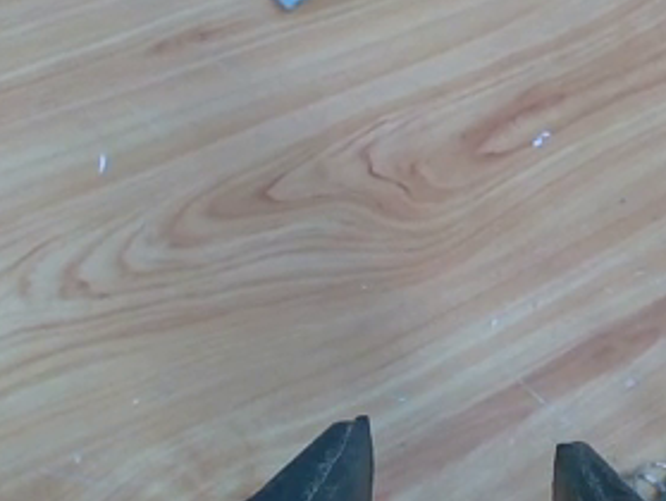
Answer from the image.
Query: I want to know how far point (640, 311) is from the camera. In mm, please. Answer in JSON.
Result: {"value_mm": 349}
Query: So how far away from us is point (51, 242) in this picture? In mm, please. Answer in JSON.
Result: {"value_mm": 332}
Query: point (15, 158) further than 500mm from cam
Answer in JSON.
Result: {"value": false}
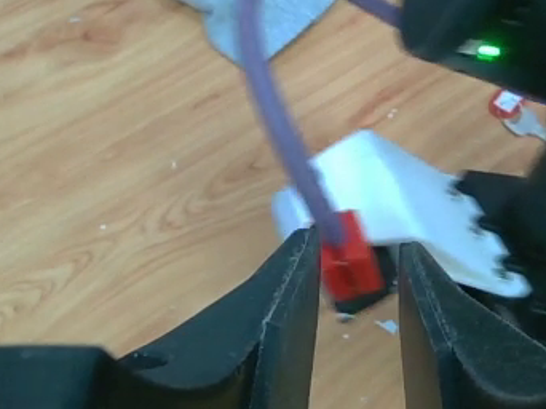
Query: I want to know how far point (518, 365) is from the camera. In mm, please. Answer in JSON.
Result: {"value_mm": 73}
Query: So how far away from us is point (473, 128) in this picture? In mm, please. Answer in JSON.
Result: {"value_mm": 452}
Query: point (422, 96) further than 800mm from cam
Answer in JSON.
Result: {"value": false}
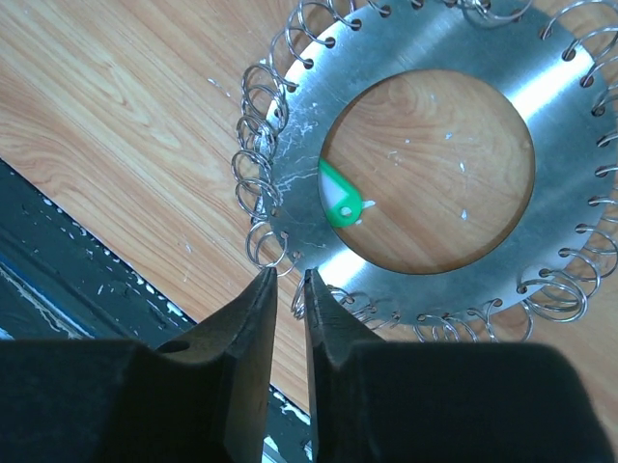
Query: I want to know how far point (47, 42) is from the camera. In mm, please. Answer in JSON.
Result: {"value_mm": 183}
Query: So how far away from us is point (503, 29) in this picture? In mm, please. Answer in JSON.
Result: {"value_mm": 134}
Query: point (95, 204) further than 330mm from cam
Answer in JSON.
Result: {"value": false}
